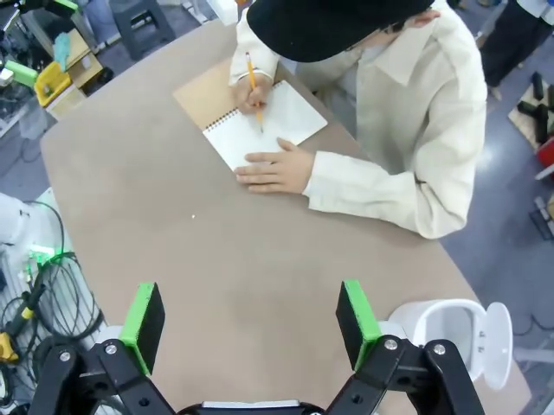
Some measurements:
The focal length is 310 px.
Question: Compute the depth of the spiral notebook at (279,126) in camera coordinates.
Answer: Approximately 606 millimetres.

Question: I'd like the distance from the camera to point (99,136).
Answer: Approximately 624 millimetres.

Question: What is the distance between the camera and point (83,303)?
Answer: Approximately 663 millimetres.

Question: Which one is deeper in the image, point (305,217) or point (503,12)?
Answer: Point (503,12).

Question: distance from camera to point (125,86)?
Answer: Approximately 658 millimetres.

